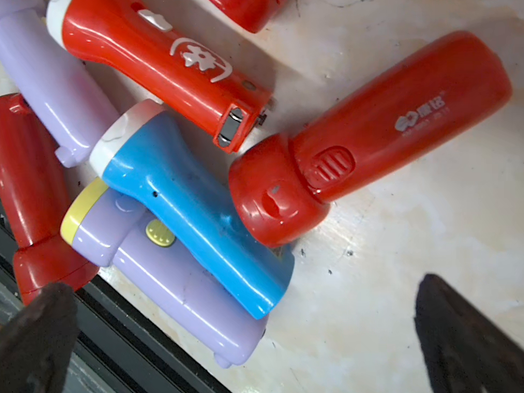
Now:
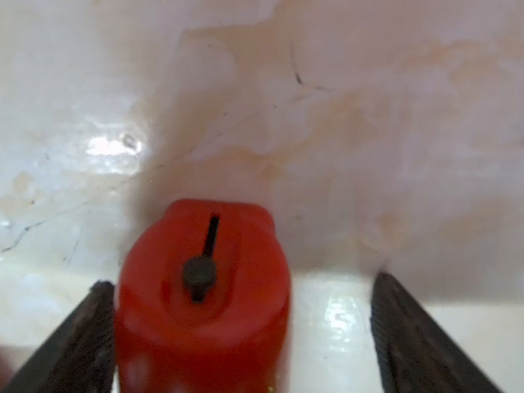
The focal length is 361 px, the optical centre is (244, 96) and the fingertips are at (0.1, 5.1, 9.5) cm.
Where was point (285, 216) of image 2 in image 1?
[510, 61]
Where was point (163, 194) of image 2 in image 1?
[452, 16]
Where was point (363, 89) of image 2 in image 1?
out of view
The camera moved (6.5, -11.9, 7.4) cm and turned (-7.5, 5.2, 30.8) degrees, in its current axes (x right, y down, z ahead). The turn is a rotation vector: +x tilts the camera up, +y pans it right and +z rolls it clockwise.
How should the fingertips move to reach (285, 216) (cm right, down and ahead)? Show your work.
Match in image 1: (510, 61)
Lens distortion: small
Corrected for the turn = (510, 61) rotated by (7.5, -5.2, -30.8) degrees = (409, -105)
Shift in y = -105 − 216 = -321 px
Pixels from centre = -105 − 96 = -201 px
Depth = (focal length × move down − pixels from centre × move ahead) ÷ shift = (361 × (-11.9) − (-201) × 7.4) ÷ (-321) = (-4295.9 − (-1487.4)) ÷ (-321) = -2808.5 ÷ (-321) = 8.7 cm
Right of the camera ≈ 1.0 cm
Down from the camera ≈ 2.7 cm
Offset = (right, down, depth) − fingertips = (1.0, 2.7, 8.7) − (0.1, 5.1, 9.5) = (0.9, -2.4, -0.8) cm
Would closing now pinch that exact spot? no
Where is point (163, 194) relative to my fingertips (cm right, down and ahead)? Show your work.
Match in image 1: (452, 16)
Lens distortion: small
Corrected for the turn = (452, 16) rotated by (7.5, -5.2, -30.8) degrees = (340, -119)
Shift in y = -119 − 194 = -313 px
Pixels from centre = -119 − 96 = -215 px
Depth = (focal length × move down − pixels from centre × move ahead) ÷ shift = (361 × (-11.9) − (-215) × 7.4) ÷ (-313) = (-4295.9 − (-1591)) ÷ (-313) = -2704.9 ÷ (-313) = 8.6 cm
Right of the camera ≈ -2.0 cm
Down from the camera ≈ 2.2 cm
Offset = (right, down, depth) − fingertips = (-2.0, 2.2, 8.6) − (0.1, 5.1, 9.5) = (-2.1, -2.9, -0.9) cm
Would closing now pinch that exact spot? no
